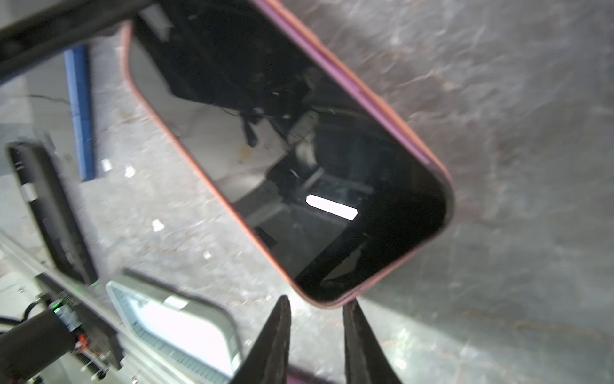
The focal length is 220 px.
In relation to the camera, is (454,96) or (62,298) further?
(62,298)

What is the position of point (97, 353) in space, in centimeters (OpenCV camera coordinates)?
(-31.2, 22.6, 31.1)

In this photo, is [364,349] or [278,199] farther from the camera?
[278,199]

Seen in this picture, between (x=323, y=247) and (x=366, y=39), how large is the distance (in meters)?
0.075

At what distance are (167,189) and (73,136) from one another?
11.1cm

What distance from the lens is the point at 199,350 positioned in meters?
0.195

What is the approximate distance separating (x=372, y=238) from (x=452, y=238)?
0.095ft

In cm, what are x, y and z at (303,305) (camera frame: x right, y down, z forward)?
(-0.7, 6.4, 12.3)

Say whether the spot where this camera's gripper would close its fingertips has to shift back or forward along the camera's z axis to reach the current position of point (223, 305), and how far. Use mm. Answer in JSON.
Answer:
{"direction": "forward", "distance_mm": 63}

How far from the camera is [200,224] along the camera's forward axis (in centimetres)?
14.1

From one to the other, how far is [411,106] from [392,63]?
14 millimetres

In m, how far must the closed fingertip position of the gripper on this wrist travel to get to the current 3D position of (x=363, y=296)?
0.026

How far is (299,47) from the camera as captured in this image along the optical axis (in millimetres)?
73

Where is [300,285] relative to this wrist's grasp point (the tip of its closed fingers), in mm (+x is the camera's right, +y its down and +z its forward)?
(-6, -5, 9)

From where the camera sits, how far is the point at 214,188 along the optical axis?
0.111 m

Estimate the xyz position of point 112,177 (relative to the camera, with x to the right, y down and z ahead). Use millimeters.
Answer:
(-161, -5, 171)

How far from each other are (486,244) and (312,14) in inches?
3.82

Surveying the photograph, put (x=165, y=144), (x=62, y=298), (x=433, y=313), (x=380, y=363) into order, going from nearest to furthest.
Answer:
(x=380, y=363) < (x=433, y=313) < (x=165, y=144) < (x=62, y=298)

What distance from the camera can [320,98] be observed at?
0.075m

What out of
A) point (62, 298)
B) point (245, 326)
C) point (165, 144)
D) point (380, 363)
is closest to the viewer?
point (380, 363)

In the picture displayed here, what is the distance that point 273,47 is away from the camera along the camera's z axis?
0.075 meters

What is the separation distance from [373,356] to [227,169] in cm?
8.9

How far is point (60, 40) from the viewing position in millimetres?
72

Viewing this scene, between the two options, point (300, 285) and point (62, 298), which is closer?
point (300, 285)

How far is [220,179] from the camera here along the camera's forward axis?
4.16 inches

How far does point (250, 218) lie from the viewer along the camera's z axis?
105mm

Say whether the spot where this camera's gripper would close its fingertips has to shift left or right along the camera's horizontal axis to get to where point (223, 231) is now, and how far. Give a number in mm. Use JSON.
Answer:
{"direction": "left", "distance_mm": 55}
